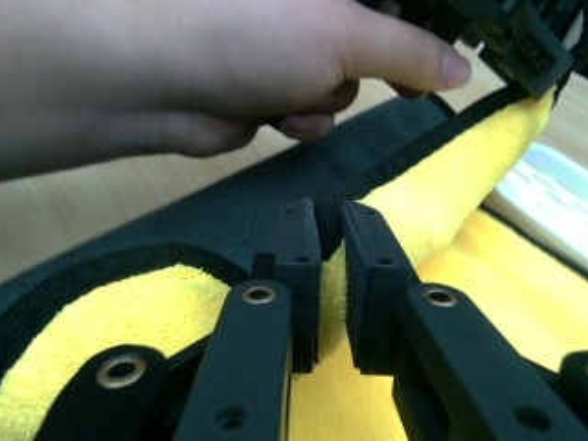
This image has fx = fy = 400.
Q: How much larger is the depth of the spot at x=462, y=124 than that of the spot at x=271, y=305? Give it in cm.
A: Roughly 11.1 cm.
